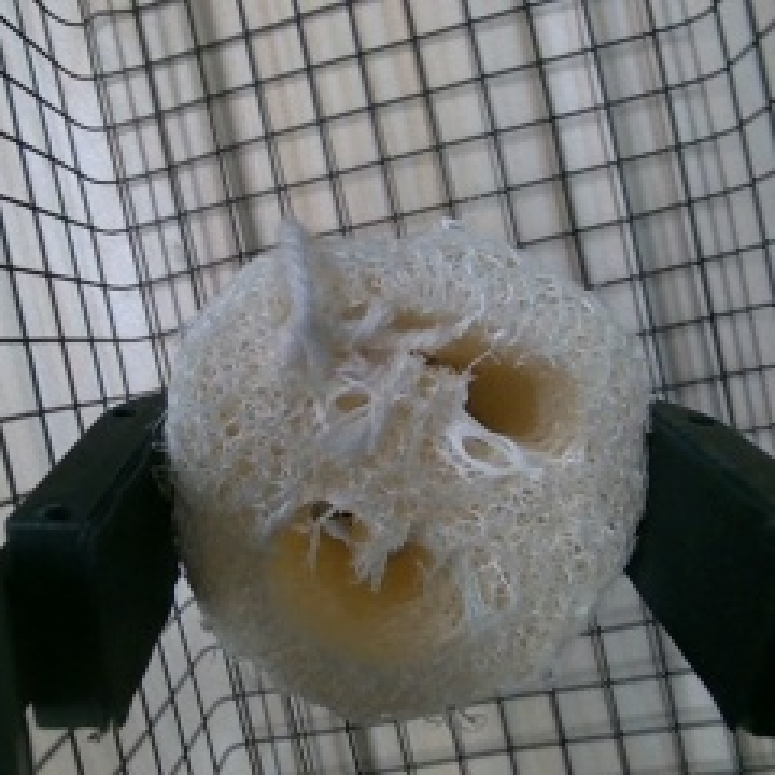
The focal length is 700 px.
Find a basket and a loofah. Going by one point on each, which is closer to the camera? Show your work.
Basket: pixel (744, 153), depth ~ 15.5 cm
Loofah: pixel (405, 414), depth ~ 7.0 cm
Compare the depths: 7.0 < 15.5
Closer: loofah
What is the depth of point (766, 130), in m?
0.15
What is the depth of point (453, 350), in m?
0.07
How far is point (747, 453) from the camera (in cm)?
7.7
